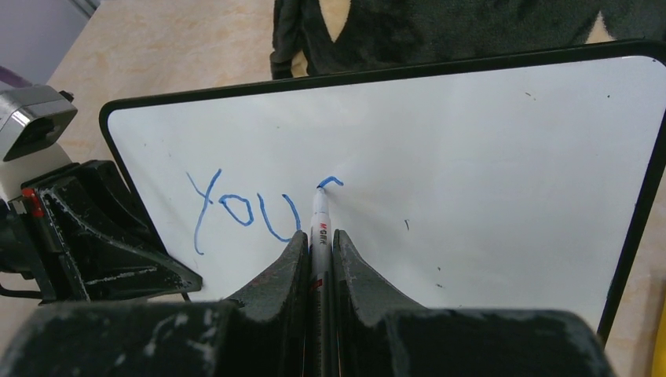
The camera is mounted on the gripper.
1. From this vantage point, how far off is the spot at (29,305)?
Maybe 39.6 cm.
2. I'd like the distance from the camera to the spot at (281,292).
Its depth is about 8.1 cm.
3. The spot at (223,204) — depth?
The spot at (223,204) sits about 22.1 cm away.
4. The spot at (27,260) from the spot at (223,204), distance?
That's roughly 14.2 cm.
5. Please estimate how far the spot at (457,262) lies from the spot at (281,292).
Approximately 14.6 cm.
6. Which has more distance from the camera: the spot at (527,122) or the spot at (187,192)?
The more distant is the spot at (187,192).
7. is the spot at (457,262) further away than 30 cm from cam
Answer yes or no.
No.
8. What's the distance from my viewpoint to the spot at (27,260)?
Roughly 22.8 cm.
